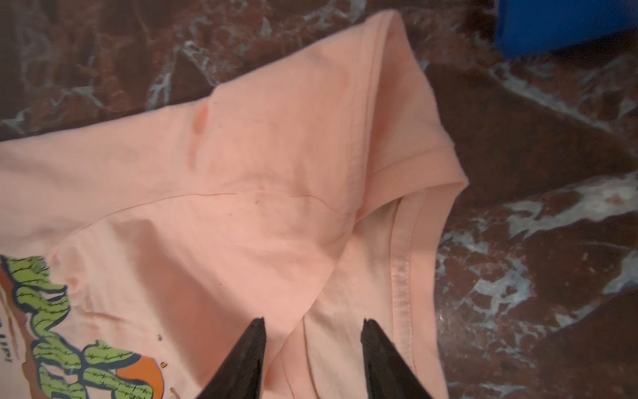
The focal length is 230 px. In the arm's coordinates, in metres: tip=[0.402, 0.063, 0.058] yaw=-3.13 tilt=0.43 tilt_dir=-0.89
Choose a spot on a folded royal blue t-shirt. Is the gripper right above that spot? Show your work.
Folded royal blue t-shirt: at (566, 24)
Spot straight below the gripper: (327, 284)
Error right in the image ~ 0.088 m
Error up in the image ~ 0.110 m
Image right, in the arm's axes = (cos(yaw), sin(yaw)) = (cos(-3.13), sin(-3.13)) = (-1.000, -0.012)
Image up, in the arm's axes = (-sin(yaw), cos(yaw)) = (0.012, -1.000)
Move = error right * image right + error up * image up = 0.088 * (-1.000, -0.012) + 0.110 * (0.012, -1.000) = (-0.087, -0.111) m
New position = tip + move = (0.402, 0.063) + (-0.087, -0.111) = (0.315, -0.048) m
Distance to move = sqrt((-0.087)**2 + (-0.111)**2) = 0.141 m
Lined up (within 0.02 m)? 0.141 >= 0.02, so no
